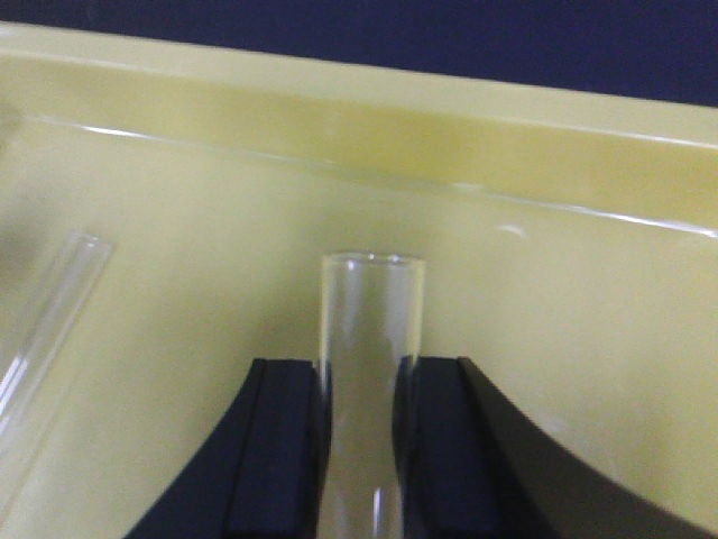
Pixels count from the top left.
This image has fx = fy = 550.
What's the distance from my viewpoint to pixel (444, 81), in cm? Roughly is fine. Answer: 17 cm
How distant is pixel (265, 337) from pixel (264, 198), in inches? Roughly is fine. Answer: 2 in
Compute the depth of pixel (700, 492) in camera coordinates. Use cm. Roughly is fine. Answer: 15 cm
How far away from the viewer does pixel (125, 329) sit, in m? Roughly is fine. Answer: 0.19 m
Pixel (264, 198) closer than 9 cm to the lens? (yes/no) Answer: No
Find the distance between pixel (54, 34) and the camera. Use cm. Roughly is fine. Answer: 20 cm
